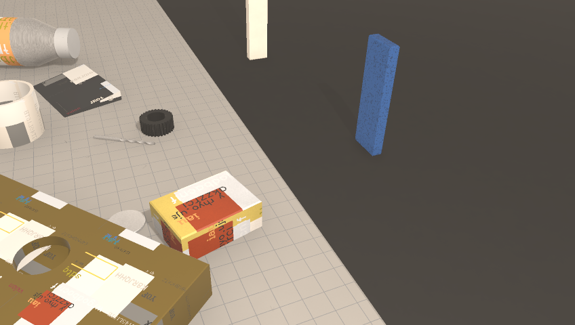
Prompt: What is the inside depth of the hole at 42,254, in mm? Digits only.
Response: 7

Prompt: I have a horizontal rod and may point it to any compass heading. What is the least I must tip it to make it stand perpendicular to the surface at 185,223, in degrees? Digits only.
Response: 90

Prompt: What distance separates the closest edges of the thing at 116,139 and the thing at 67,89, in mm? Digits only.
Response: 47

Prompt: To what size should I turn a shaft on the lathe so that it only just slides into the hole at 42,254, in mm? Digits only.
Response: 27

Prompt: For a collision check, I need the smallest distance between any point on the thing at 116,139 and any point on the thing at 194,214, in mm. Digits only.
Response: 86

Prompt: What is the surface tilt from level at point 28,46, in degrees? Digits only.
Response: 80

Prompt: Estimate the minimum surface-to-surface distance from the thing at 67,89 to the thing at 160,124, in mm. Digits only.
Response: 53

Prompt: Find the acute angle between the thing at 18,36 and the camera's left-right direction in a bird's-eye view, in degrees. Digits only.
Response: 0

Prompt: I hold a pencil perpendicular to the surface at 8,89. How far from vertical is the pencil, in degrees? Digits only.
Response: 90

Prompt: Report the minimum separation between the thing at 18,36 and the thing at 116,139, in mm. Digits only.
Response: 142

